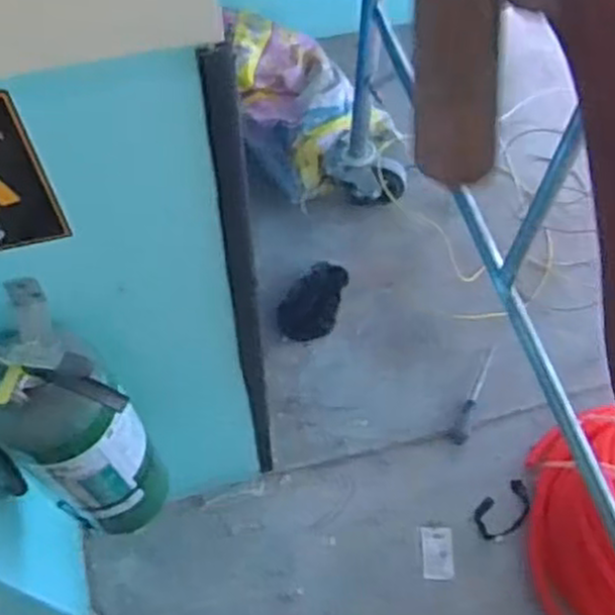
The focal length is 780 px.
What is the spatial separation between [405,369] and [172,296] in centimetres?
74.7

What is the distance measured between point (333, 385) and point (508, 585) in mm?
503

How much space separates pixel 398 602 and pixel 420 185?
2.786 feet

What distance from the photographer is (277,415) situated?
5.111 ft

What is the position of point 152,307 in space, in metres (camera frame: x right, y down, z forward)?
(-0.195, 0.000, 0.984)

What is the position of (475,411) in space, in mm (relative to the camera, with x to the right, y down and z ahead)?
(338, 209, 1559)

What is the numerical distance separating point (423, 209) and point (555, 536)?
719mm

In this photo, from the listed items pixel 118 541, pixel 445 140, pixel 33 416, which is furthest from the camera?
pixel 118 541

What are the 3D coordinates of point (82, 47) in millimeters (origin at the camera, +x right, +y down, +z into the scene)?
(-163, -188, 563)

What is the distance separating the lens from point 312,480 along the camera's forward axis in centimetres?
152.7

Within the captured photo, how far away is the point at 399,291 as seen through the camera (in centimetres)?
168.8

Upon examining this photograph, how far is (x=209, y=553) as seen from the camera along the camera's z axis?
1.452 meters

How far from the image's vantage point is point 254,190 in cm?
176.0

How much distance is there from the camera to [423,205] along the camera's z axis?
1695mm

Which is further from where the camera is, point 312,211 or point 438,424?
point 312,211

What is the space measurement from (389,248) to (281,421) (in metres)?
0.470

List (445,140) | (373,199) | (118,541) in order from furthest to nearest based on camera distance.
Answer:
1. (373,199)
2. (118,541)
3. (445,140)

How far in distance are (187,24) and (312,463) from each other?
1.104m

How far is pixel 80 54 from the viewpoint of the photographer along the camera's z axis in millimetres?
567

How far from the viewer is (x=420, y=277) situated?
1.709m

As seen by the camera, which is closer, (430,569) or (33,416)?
(33,416)

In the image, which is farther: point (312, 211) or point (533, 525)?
point (312, 211)

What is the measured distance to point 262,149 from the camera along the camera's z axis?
1.767m
